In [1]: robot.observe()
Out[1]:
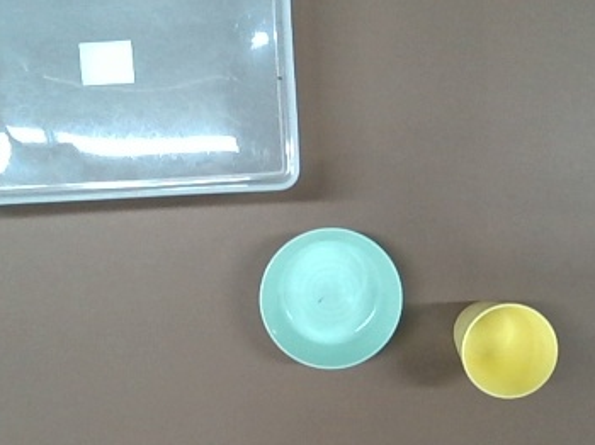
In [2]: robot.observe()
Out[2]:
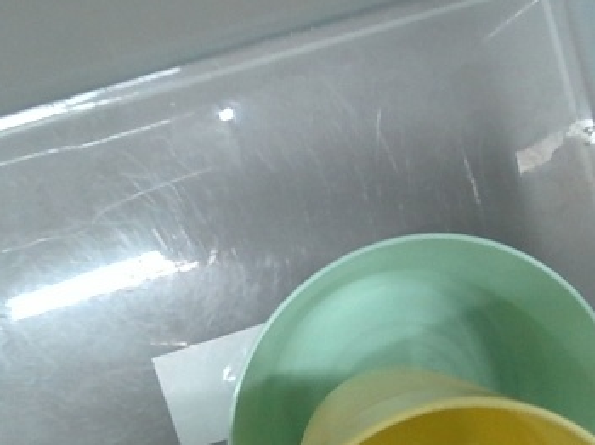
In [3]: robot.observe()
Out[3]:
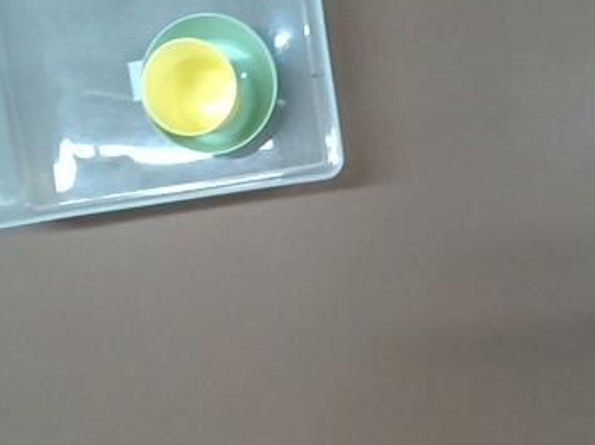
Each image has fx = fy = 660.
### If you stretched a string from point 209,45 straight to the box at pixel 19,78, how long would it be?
221 mm.

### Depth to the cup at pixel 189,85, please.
559 mm.

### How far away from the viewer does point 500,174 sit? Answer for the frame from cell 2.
236 mm.

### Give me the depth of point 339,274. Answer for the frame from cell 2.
202 mm.

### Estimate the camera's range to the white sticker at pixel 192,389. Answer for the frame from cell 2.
229 mm.

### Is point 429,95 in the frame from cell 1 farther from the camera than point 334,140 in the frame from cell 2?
Yes.

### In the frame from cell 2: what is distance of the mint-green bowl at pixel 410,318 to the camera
232 mm.

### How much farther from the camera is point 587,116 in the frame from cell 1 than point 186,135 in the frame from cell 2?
345 mm.

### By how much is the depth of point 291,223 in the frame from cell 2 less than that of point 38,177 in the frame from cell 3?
419 mm.

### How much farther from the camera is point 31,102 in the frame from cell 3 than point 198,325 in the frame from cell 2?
418 mm.

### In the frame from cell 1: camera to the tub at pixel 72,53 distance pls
592 mm.

